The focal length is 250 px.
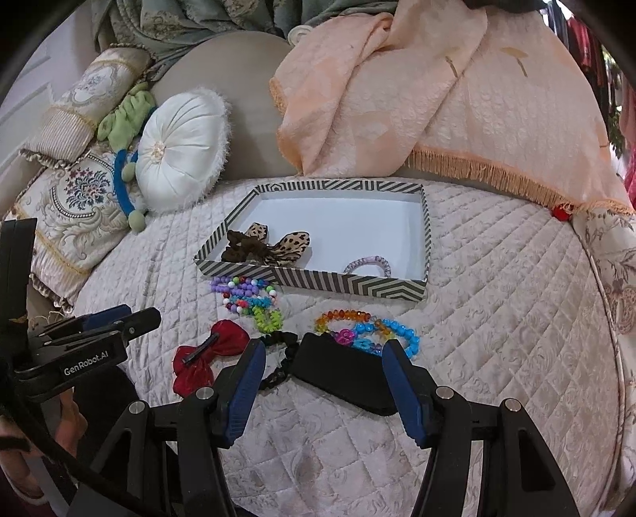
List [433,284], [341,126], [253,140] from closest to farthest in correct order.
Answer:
1. [433,284]
2. [341,126]
3. [253,140]

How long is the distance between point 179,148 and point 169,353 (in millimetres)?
522

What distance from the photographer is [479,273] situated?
276 mm

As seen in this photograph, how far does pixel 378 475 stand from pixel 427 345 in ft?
0.445

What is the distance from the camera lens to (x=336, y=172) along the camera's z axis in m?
0.513

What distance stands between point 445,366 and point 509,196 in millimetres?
432

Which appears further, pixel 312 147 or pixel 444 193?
pixel 312 147

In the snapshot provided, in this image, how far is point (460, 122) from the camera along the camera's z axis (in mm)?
335

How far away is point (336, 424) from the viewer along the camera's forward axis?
0.191 m

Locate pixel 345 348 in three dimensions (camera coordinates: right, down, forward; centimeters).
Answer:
(2.3, 5.9, 21.5)

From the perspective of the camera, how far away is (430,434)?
0.060 m

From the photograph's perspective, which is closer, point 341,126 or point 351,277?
point 351,277

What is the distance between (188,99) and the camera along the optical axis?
46.2 centimetres

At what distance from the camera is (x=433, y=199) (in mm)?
404

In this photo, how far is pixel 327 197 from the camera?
450mm

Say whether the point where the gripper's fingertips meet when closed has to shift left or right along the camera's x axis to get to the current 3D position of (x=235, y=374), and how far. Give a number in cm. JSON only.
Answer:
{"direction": "left", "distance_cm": 3.4}

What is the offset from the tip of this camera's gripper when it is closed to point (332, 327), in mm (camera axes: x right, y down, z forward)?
(12, 12, 135)

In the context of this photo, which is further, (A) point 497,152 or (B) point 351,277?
(A) point 497,152

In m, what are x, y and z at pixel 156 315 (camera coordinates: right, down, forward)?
(-0.139, 0.028, 0.174)

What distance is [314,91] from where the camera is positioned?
0.405 m

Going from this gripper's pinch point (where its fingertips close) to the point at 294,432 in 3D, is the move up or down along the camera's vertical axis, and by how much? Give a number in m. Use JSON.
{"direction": "down", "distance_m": 0.098}

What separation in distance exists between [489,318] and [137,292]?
0.559 meters

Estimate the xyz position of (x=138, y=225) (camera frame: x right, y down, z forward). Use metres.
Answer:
(-0.539, -0.168, 0.568)

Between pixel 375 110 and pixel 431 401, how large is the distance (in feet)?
1.676

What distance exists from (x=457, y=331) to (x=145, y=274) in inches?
20.97

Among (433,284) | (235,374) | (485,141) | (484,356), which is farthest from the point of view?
(485,141)

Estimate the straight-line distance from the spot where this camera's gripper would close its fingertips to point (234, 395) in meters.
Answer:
0.061
